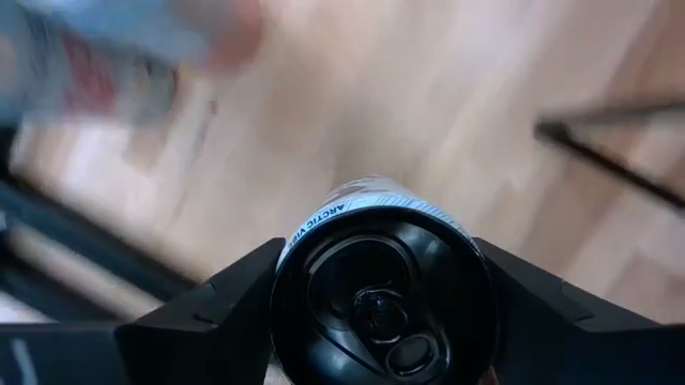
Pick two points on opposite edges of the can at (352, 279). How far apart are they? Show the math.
Physical size ≈ 5.0 cm
Endpoints: (275, 279), (489, 279)
Apparent size = 489 - 275 = 214 px
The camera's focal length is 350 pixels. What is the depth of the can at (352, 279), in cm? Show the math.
Depth = focal length × physical size / apparent size = 350 × 5.0 / 214 = 8.2 cm
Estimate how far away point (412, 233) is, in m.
0.08
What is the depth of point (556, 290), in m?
0.07
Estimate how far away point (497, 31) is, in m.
0.21
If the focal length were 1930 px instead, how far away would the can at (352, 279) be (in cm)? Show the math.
Depth = focal length × physical size / apparent size = 1930 × 5.0 / 214 = 45.1 cm
